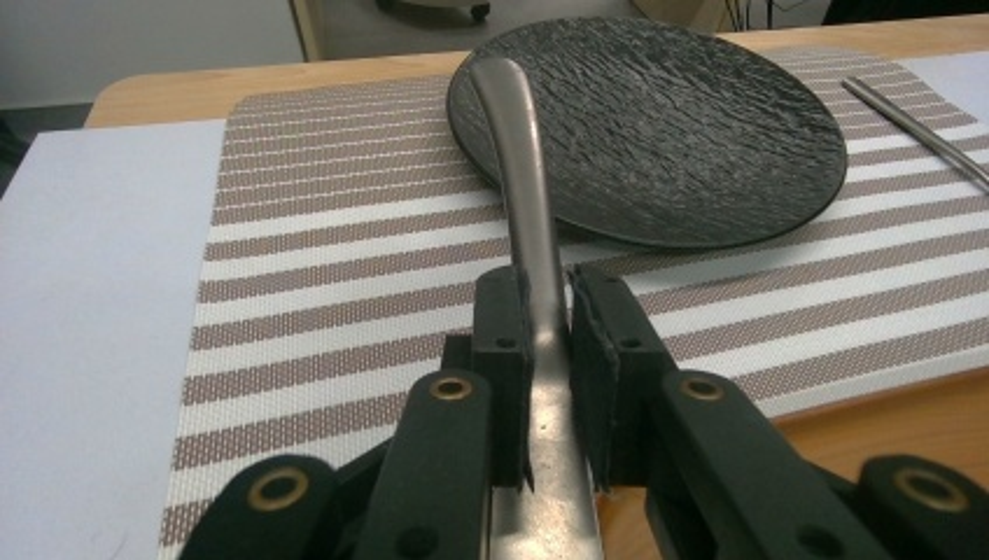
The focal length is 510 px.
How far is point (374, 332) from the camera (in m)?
0.198
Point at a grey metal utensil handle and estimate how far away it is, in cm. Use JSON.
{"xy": [544, 521], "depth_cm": 8.0}
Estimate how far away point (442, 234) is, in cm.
23.3
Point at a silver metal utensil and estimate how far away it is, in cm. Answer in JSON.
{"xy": [864, 92], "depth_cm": 32.8}
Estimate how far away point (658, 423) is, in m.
0.068
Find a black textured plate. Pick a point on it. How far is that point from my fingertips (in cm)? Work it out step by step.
Where the fingertips would meet: pixel (539, 312), depth ≈ 11.4 cm
Black textured plate: pixel (696, 143), depth ≈ 27.4 cm
Ahead = object depth − fingertip depth = 27.4 − 11.4 = 16.0 cm
Right of the fingertips ≈ 9.9 cm
Down from the fingertips ≈ -8.1 cm
Straight-line distance = √(ahead² + right² + down²) = √(16.0² + 9.9² + (-8.1)²) = 20.5 cm
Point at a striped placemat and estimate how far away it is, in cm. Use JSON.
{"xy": [836, 311], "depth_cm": 21.5}
